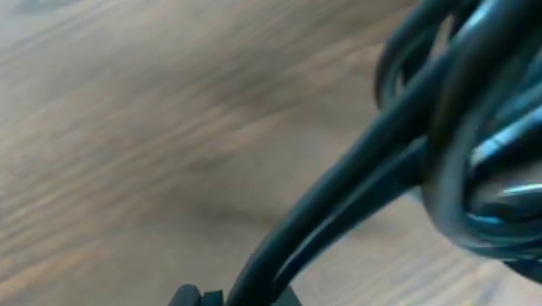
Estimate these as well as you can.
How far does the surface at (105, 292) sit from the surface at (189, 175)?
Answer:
I'd say 10.4 cm.
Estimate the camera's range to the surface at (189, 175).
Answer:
Looks like 38.5 cm.
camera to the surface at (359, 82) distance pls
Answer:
The surface at (359, 82) sits about 40.3 cm away.
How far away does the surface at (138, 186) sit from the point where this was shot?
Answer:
Roughly 38.5 cm.
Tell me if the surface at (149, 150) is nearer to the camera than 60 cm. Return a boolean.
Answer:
True
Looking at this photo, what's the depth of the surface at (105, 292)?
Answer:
It's about 35.7 cm away.
